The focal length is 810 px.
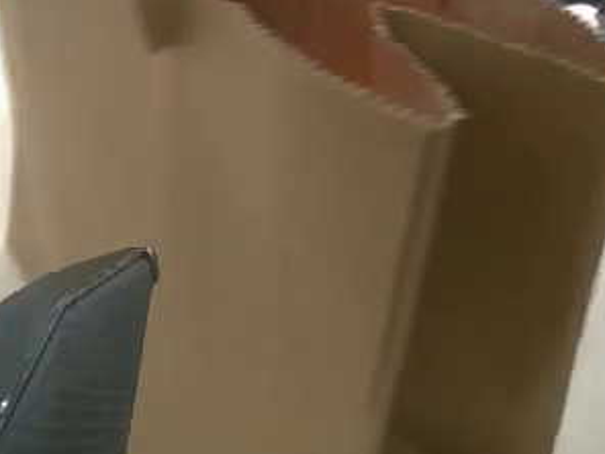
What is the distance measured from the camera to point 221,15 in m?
0.136

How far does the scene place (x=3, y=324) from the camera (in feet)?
0.257

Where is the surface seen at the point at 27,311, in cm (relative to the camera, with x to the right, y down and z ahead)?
(-2.6, 0.8, 7.9)

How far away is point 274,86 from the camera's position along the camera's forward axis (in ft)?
0.424

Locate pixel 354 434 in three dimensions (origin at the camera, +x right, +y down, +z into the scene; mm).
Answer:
(9, 35, 136)

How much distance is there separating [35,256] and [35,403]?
229mm

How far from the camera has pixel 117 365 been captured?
0.284 feet

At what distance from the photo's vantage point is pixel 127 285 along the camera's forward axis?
0.092 meters

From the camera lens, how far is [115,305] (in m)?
0.088

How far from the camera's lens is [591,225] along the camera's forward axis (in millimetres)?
160

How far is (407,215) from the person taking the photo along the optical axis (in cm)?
11.4

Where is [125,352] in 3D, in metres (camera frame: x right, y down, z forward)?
(-0.019, 0.014, 0.089)

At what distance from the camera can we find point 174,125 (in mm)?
159
